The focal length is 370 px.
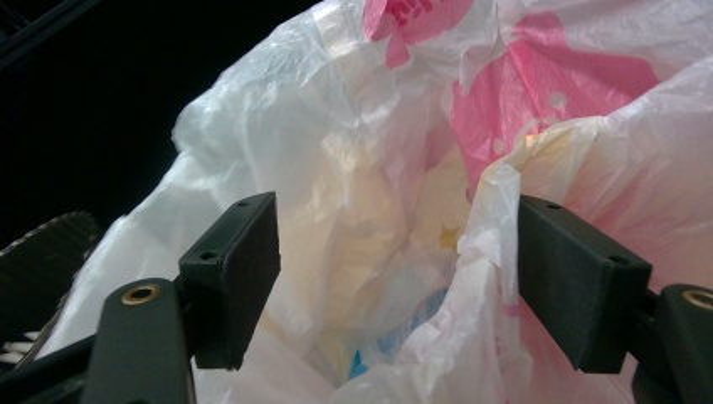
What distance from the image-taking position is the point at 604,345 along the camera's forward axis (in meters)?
0.071

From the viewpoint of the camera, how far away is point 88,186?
1072 mm

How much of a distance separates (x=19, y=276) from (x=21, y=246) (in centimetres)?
2.0

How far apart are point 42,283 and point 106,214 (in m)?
1.074

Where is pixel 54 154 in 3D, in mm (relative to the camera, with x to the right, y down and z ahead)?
(-813, -128, 978)

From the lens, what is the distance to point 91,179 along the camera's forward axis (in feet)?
3.505

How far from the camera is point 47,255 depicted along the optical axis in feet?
0.766

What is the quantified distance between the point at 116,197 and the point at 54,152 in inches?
8.37

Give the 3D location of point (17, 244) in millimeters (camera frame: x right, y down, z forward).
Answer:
(-220, 28, 236)

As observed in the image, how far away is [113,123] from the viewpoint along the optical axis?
3.410 ft

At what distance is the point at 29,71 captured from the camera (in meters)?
0.866

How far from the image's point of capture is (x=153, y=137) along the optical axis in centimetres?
113.2

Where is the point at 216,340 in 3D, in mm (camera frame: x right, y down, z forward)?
(-28, 28, 72)

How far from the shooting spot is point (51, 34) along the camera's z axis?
86.3 cm

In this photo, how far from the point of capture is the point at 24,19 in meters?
0.845
